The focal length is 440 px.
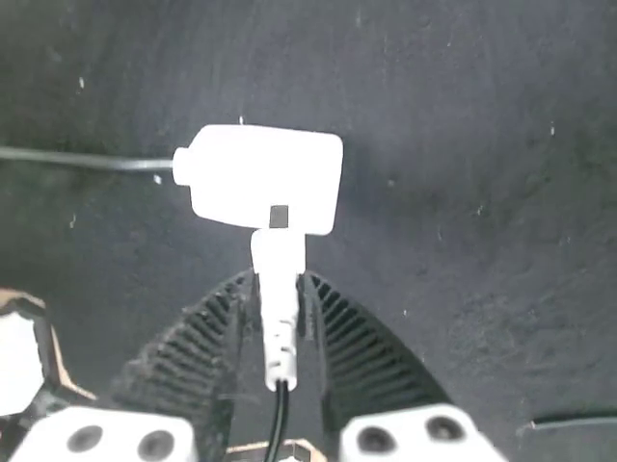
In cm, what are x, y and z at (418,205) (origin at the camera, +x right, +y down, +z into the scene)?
(4.3, -0.7, 16.2)

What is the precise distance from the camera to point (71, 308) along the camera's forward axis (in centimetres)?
20.1

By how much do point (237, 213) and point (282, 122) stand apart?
3.4 centimetres

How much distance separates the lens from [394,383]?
8.7 cm

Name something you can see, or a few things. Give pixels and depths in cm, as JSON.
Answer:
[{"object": "plug", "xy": [278, 252], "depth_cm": 12.4}]

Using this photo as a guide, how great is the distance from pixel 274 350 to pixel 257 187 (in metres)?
0.05

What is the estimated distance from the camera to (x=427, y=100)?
5.50 inches

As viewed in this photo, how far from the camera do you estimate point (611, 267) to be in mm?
173

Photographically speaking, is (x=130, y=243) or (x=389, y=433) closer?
(x=389, y=433)

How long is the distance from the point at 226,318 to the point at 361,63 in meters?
0.09

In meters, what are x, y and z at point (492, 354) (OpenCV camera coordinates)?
(0.088, 0.060, 0.204)

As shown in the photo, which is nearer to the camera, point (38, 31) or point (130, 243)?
point (38, 31)

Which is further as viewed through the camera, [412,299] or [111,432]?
[412,299]

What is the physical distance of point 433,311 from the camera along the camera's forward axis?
19.1cm

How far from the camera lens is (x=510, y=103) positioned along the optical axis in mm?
139

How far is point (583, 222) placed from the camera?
16.2 centimetres

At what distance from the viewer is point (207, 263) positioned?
182 mm

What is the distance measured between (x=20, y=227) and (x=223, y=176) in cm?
9.6
